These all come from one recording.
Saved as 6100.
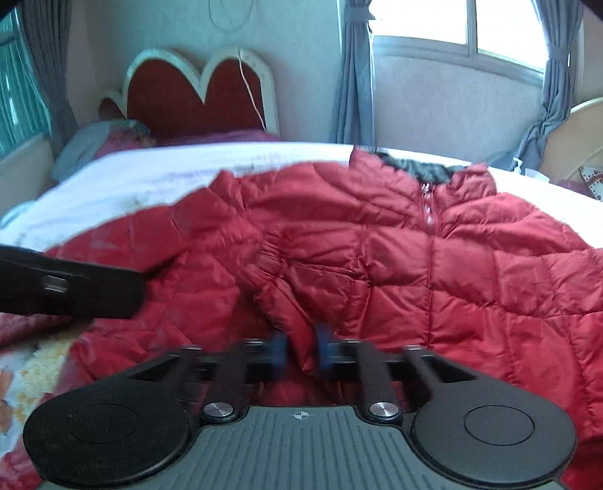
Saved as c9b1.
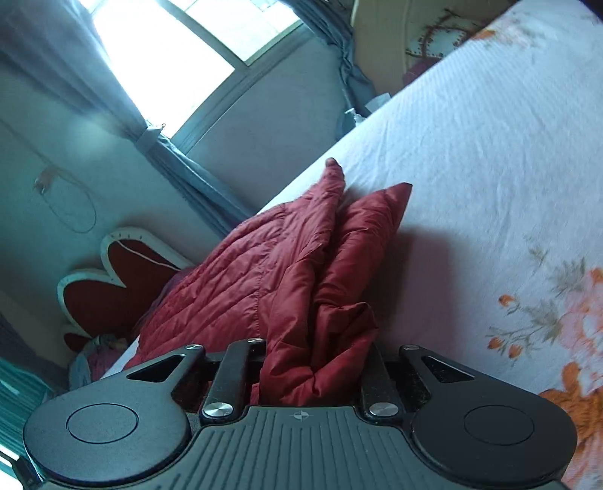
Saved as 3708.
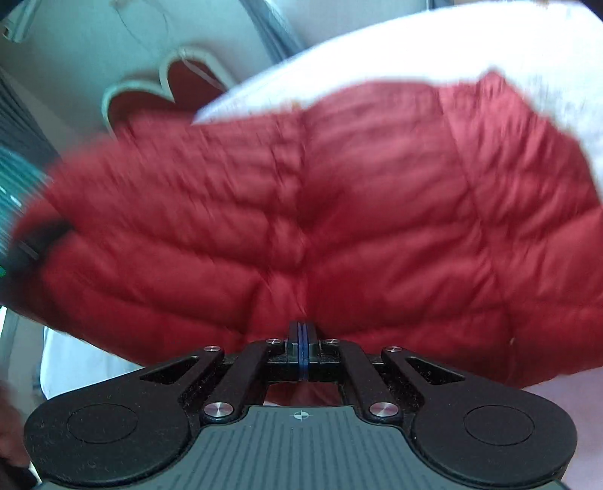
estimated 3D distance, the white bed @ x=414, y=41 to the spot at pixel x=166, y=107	160.2 centimetres
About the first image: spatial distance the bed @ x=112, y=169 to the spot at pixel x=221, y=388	62.1 centimetres
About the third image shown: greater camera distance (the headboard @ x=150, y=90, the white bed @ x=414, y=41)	The headboard
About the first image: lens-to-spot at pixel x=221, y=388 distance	6.7 centimetres
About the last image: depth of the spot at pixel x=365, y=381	7.0 centimetres
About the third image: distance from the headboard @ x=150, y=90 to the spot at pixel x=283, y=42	89.2 centimetres
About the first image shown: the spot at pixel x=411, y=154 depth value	37.1 centimetres
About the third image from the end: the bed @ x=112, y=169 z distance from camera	49.0 centimetres
